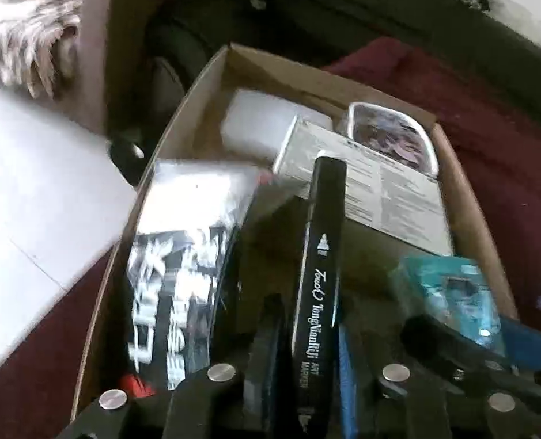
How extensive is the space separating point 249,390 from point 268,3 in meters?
1.548

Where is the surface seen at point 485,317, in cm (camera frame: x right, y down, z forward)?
(9.5, 4.5, 13.2)

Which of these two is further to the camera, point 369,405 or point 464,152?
point 464,152

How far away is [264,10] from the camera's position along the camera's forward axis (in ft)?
4.195

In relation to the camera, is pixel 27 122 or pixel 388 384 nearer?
pixel 388 384

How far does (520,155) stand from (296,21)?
117.3 cm

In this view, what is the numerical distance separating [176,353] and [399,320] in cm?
10.8

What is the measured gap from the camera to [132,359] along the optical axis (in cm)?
10.3

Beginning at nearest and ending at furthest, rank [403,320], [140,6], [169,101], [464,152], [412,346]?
[412,346]
[403,320]
[464,152]
[140,6]
[169,101]

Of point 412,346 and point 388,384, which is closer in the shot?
point 388,384

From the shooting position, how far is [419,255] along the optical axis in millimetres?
156

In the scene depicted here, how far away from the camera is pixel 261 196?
0.128 m

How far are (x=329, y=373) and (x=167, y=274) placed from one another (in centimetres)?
5.6

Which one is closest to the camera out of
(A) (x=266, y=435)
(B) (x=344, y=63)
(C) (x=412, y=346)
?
(A) (x=266, y=435)

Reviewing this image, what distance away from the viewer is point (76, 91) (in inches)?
44.90

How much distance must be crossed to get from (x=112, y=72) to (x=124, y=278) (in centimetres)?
119.5

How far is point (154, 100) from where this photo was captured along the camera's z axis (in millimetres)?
1250

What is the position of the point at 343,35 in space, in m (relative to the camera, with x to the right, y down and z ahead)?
(0.280, -0.738, 1.258)

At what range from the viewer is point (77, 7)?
3.942 feet

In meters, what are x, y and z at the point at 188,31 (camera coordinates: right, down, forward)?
(-0.280, -0.610, 1.020)

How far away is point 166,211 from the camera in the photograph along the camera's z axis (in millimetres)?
122

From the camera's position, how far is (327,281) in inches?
4.18

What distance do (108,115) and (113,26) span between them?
360 millimetres
